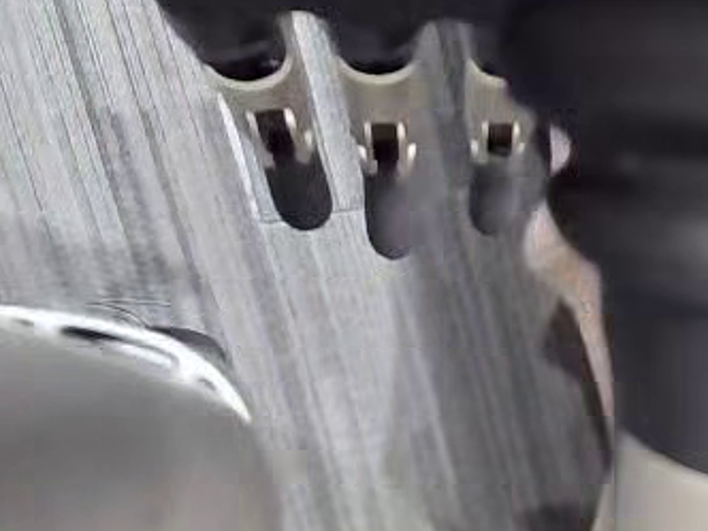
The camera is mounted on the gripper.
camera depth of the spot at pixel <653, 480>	0.067 metres.
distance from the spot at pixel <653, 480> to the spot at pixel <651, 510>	0.004 metres.
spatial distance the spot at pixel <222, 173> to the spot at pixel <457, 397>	0.289 metres.
